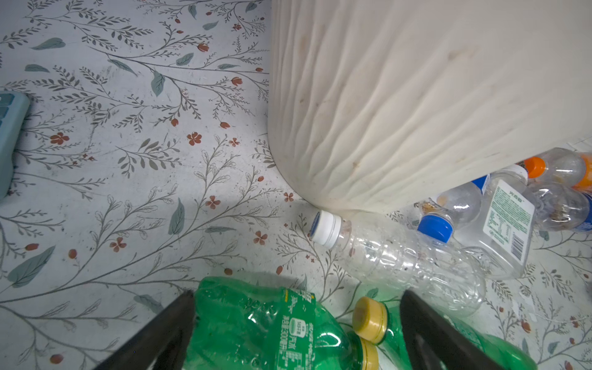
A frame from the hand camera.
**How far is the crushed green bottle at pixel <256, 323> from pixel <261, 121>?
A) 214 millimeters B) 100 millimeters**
A)

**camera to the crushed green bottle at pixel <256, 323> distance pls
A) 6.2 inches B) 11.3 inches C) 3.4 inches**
A)

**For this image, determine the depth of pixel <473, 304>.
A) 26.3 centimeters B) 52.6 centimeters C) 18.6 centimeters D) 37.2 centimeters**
C)

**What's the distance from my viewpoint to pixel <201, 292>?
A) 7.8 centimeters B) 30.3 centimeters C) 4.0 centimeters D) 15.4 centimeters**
D)

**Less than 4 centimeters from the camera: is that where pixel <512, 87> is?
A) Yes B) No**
B)

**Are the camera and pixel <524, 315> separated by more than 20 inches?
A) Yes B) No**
B)

